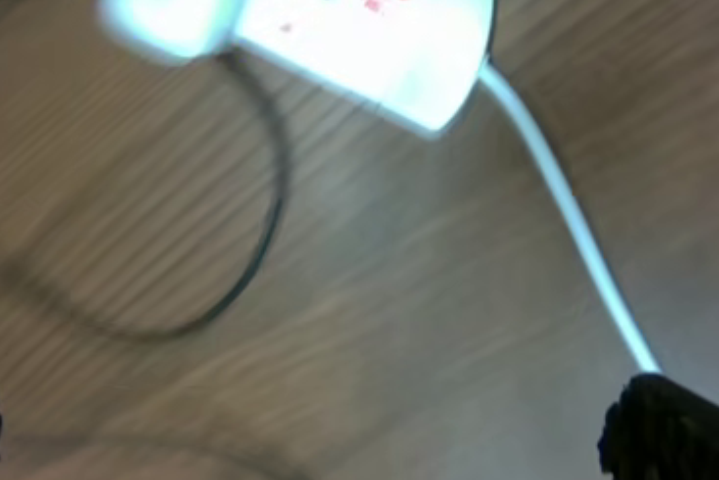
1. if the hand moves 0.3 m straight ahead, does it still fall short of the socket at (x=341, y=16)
No
